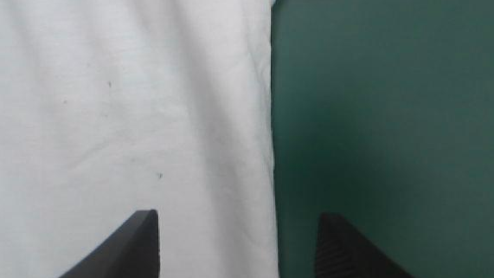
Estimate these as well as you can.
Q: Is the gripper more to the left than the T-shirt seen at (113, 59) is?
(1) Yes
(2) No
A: (2) No
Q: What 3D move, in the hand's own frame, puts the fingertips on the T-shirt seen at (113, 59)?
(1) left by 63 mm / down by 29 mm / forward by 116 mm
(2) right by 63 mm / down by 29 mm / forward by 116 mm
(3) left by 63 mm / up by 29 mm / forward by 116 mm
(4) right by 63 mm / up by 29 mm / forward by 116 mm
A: (3) left by 63 mm / up by 29 mm / forward by 116 mm
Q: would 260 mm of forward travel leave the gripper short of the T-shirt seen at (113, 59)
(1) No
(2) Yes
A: (1) No
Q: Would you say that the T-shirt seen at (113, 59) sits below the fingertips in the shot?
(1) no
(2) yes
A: (1) no
